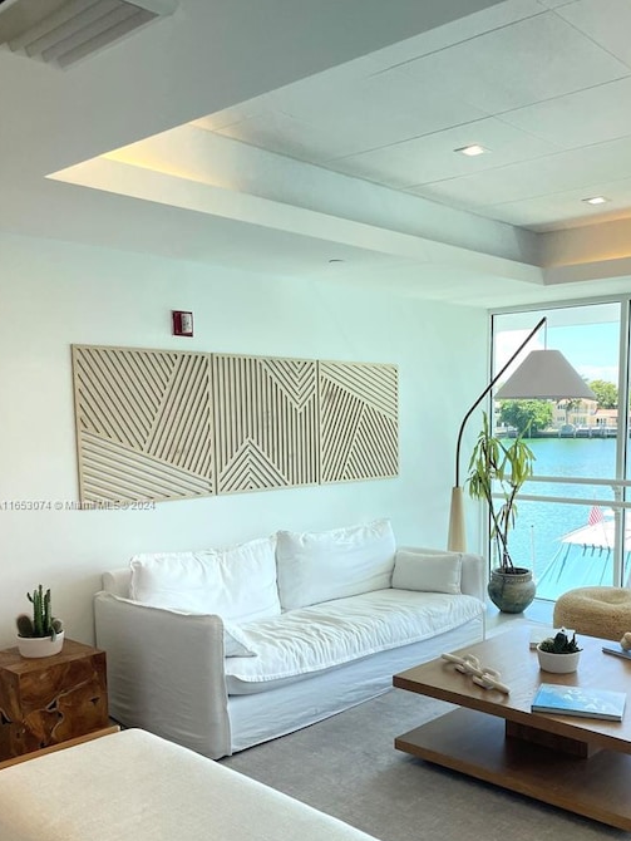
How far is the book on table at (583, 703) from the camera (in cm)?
300.0
